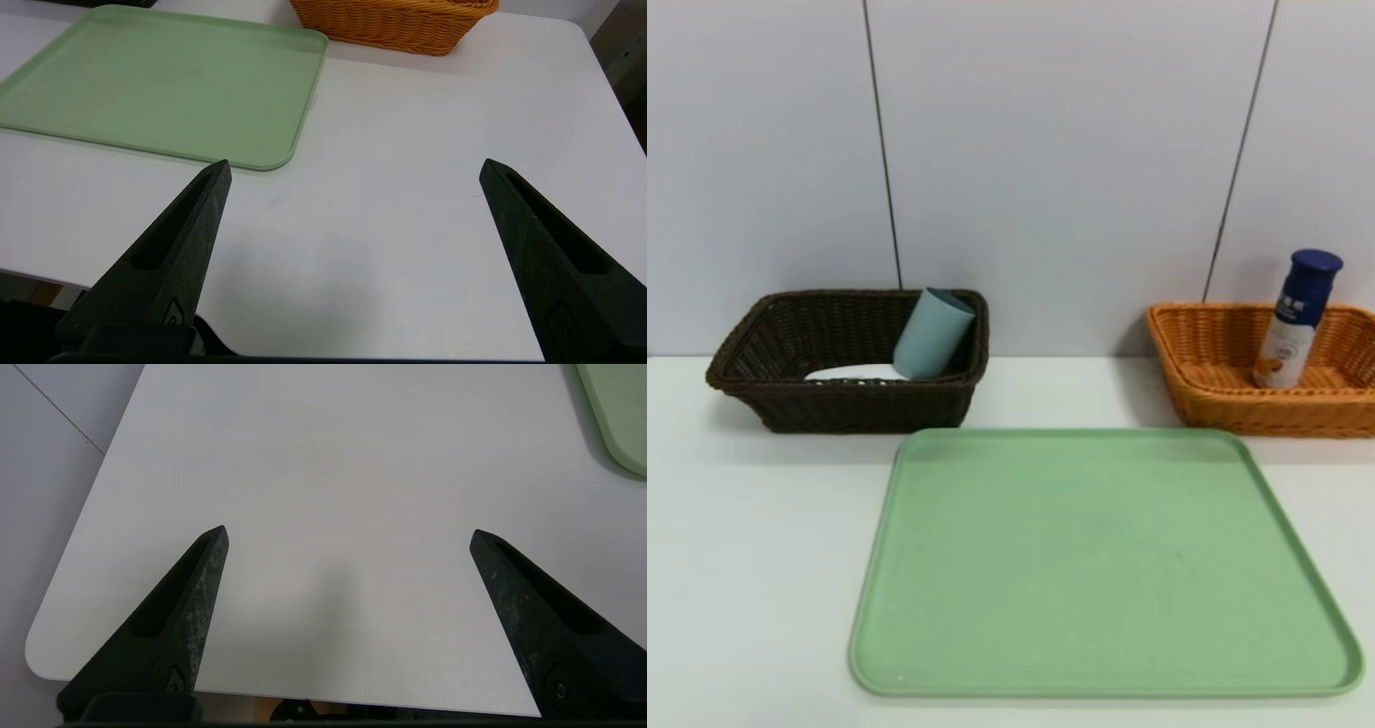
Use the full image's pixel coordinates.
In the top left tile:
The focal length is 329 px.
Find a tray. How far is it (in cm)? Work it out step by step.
Pixel: (152, 86)
Opposite edges: (32, 58), (310, 104)
Size in pixels = √((310 − 32)² + (104 − 58)²) = 282 px
Real size ≈ 38.5 cm
Distance from the camera = focal length × real size ÷ size in pixels = 329 × 38.5 ÷ 282 = 44.9 cm
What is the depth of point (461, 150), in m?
0.377
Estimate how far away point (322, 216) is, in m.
0.321
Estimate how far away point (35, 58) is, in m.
0.439
